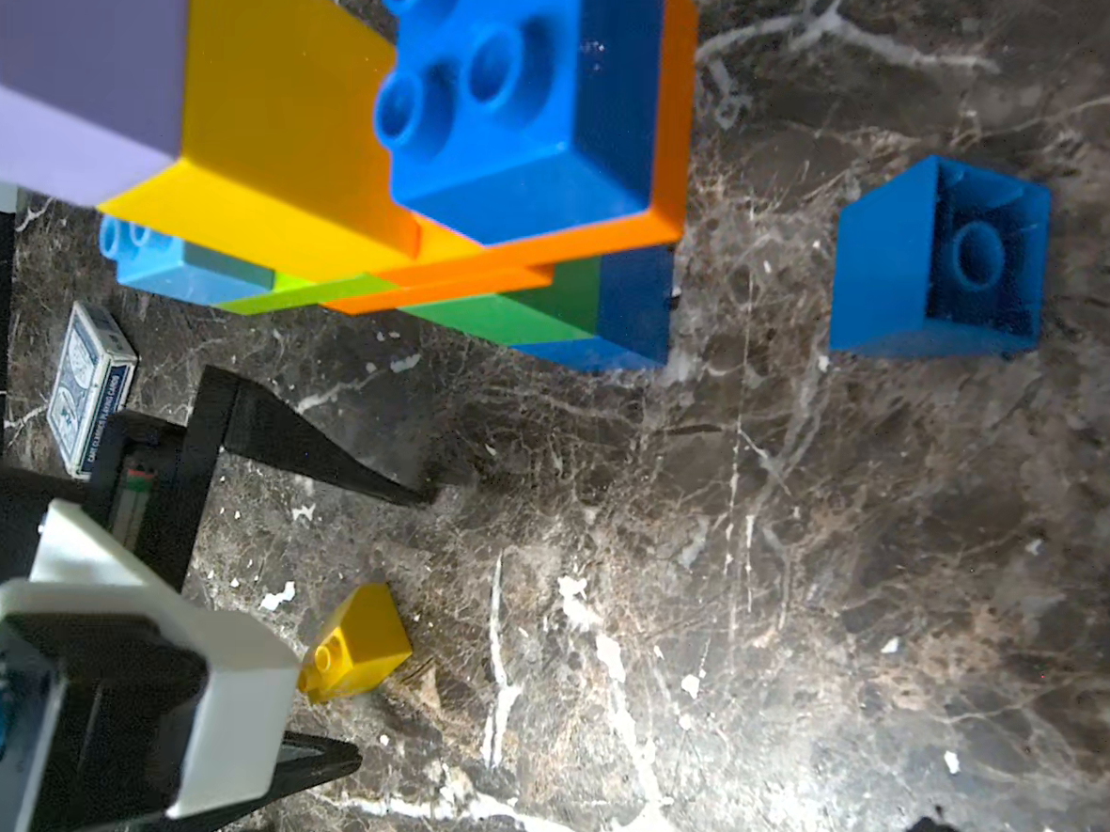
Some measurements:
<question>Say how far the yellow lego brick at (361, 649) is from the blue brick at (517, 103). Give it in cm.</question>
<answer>around 21.5 centimeters</answer>
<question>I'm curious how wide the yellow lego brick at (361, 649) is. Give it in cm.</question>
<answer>around 3.2 centimeters</answer>
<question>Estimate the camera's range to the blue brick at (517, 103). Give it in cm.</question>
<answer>around 7.1 centimeters</answer>
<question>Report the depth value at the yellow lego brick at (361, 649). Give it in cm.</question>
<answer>around 24.6 centimeters</answer>
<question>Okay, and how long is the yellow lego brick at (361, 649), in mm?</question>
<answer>around 47 millimeters</answer>
